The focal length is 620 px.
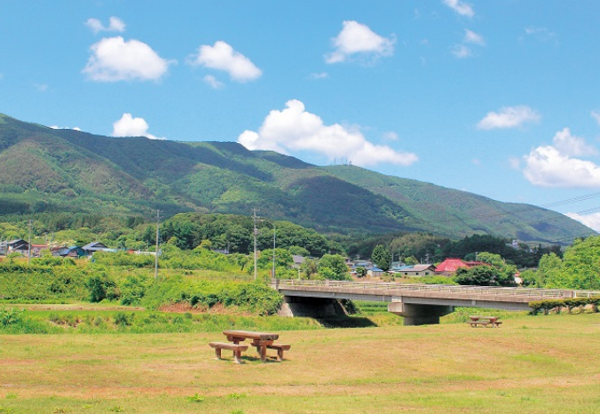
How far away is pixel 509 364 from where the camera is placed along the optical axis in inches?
875

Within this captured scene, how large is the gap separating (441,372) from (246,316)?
3980cm

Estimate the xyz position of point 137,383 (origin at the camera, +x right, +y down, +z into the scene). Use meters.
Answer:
(-4.62, 5.00, 17.38)

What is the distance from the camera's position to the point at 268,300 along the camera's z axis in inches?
2494

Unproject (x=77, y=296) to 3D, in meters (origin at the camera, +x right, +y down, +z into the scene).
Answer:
(-26.75, 10.74, 73.69)

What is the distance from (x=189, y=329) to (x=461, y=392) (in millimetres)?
28828

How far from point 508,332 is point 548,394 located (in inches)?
557

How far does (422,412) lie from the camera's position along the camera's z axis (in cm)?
1402

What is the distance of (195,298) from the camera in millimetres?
63534

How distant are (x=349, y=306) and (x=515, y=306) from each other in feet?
83.7

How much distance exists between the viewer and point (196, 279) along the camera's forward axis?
73.7 meters

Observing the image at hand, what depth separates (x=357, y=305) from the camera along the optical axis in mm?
78776

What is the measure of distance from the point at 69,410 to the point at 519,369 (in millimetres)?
15176

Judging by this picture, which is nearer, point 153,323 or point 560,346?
point 560,346

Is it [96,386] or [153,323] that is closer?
[96,386]

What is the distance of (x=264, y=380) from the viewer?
18519 mm

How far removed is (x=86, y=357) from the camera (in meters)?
22.5

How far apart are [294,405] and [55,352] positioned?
43.9ft

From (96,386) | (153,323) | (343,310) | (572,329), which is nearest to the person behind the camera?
(96,386)

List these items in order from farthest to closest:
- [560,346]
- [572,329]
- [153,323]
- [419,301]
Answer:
[419,301], [153,323], [572,329], [560,346]

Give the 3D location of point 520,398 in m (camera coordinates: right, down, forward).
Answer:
(5.73, 4.98, 16.06)

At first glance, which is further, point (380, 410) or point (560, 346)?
point (560, 346)

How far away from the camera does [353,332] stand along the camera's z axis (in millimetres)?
34442
